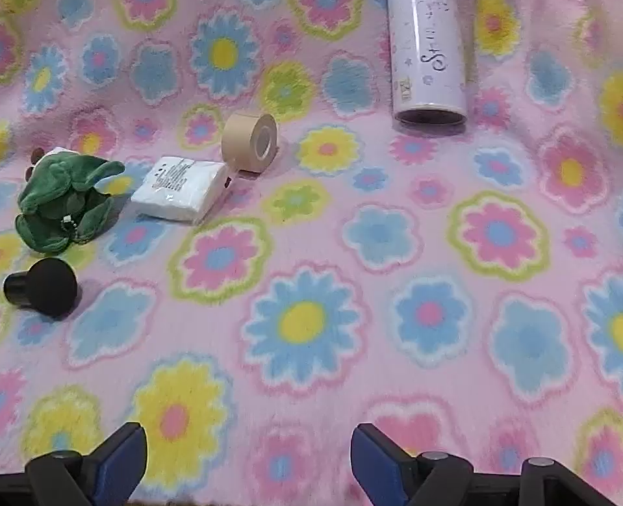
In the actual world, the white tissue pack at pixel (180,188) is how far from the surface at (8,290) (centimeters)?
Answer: 14.1 centimeters
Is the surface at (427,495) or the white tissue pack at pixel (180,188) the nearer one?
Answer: the surface at (427,495)
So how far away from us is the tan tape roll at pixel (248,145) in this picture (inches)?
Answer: 14.0 inches
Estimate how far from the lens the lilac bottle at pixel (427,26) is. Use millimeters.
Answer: 365 millimeters
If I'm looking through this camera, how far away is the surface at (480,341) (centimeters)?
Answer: 23.9 centimeters
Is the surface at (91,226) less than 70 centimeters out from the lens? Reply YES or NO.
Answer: YES
